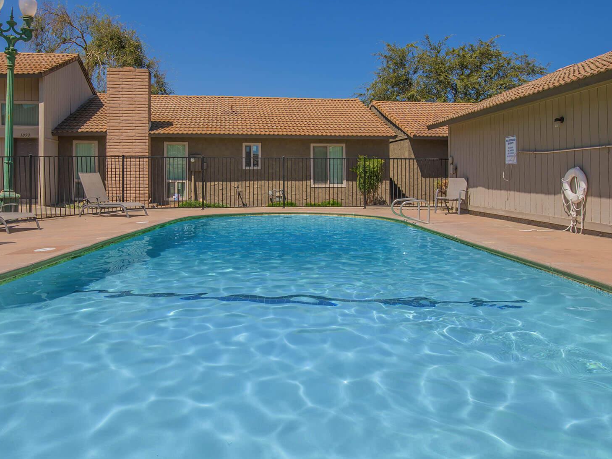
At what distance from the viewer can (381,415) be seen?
9.45ft

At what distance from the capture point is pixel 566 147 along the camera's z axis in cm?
1025

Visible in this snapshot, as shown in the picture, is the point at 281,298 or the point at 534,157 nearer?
the point at 281,298

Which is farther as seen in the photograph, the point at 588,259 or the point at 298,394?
the point at 588,259

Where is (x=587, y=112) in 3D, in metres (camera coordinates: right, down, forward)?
(4.81, -2.06, 9.67)

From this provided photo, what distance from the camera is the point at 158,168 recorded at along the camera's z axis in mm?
17107

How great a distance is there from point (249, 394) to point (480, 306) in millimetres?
2825

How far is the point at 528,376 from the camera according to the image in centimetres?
341

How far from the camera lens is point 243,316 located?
4454 mm

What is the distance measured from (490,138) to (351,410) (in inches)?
456

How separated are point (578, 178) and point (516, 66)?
2374 centimetres

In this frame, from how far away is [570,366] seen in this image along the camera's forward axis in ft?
11.9

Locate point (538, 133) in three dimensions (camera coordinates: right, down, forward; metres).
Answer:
(4.64, -1.96, 11.14)

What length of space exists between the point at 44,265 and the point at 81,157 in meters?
6.65

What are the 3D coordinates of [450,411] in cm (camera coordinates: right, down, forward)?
(76, 99, 293)

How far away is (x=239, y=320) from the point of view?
4341 mm

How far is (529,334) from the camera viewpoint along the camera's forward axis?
14.0 ft

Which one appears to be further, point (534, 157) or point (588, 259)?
point (534, 157)

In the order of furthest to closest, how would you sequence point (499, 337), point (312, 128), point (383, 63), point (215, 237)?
1. point (383, 63)
2. point (312, 128)
3. point (215, 237)
4. point (499, 337)

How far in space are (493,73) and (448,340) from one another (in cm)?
2992

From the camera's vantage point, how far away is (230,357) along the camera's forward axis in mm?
3564

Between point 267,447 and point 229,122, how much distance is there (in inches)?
660

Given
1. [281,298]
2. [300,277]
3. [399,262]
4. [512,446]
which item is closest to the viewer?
[512,446]
